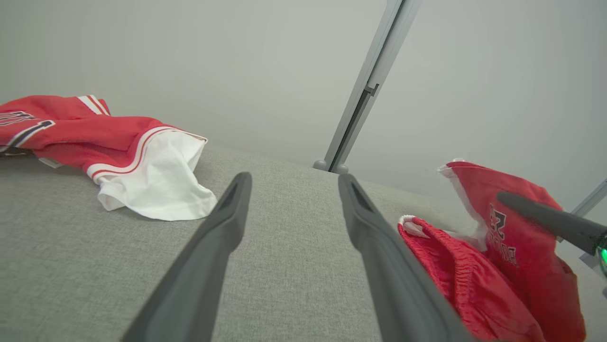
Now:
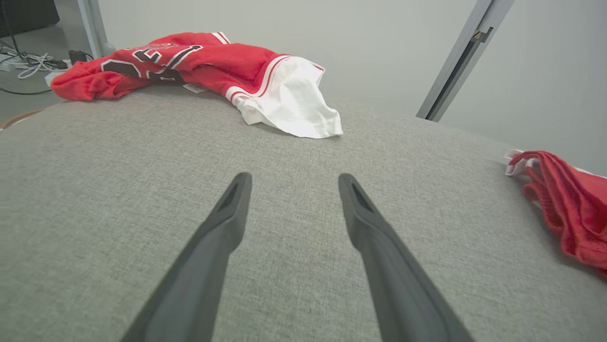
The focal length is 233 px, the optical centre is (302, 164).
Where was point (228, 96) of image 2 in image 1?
[89, 174]
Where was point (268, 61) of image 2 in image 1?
[141, 133]
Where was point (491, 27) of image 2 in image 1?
[377, 84]
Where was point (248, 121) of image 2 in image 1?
[108, 207]
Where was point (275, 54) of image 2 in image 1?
[152, 123]
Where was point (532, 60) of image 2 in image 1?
[415, 110]
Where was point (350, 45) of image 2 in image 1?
[260, 94]
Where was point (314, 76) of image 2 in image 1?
[191, 150]
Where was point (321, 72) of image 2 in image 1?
[203, 143]
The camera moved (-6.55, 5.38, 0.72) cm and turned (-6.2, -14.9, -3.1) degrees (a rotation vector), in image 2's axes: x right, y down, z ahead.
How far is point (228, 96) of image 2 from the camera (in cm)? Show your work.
Same point in image 1: (89, 174)
Lens distortion: too large to triangulate
Depth by eye ≈ 27.4 cm
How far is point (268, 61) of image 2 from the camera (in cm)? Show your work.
Same point in image 1: (141, 133)
Lens distortion: small
Corrected for the turn = (141, 133) rotated by (6.2, 14.9, 3.1) degrees = (218, 106)
Parallax in x = 218 − 268 = -50 px
Pixels from centre = 218 − 302 = -84 px
Depth = (focal length × move right − pixels from centre × move ahead) ÷ parallax = (233 × (-6.55) − (-84) × 0.72) ÷ (-50) = (-1526.15 − (-60.48)) ÷ (-50) = -1465.67 ÷ (-50) = 29.3 cm
